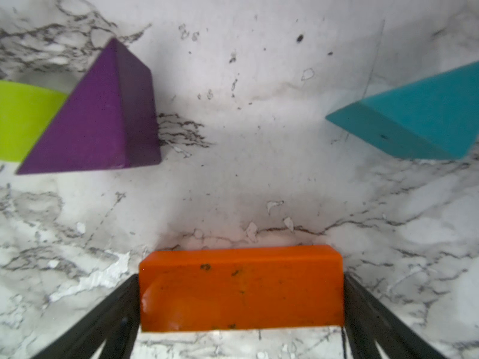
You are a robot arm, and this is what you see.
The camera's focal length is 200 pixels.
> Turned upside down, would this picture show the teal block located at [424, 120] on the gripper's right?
no
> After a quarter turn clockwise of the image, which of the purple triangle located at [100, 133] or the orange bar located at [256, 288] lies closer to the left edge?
the orange bar
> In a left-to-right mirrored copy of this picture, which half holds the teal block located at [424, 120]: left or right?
left
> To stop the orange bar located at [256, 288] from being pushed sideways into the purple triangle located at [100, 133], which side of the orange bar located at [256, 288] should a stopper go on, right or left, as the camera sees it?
left
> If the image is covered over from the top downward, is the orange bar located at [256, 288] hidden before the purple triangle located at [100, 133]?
no
